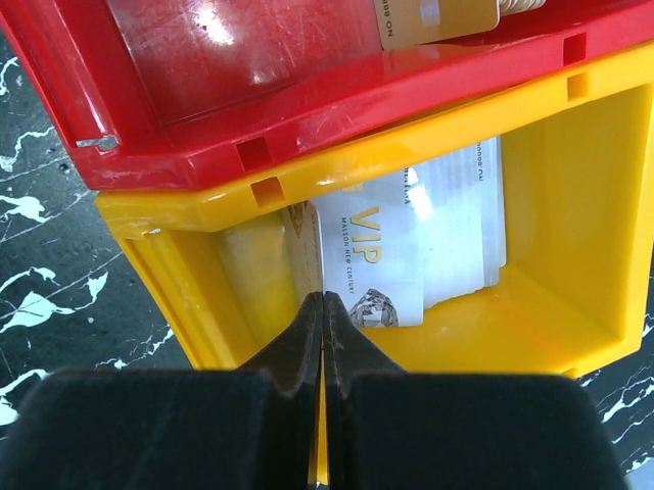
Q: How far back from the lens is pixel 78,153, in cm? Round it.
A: about 11 centimetres
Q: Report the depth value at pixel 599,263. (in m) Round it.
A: about 0.16 metres
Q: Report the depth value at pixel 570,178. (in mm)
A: about 157 millimetres
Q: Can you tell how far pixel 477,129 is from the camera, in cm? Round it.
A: about 11 centimetres
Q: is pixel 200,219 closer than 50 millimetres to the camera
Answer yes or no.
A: no
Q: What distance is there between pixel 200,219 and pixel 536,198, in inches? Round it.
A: about 6 inches
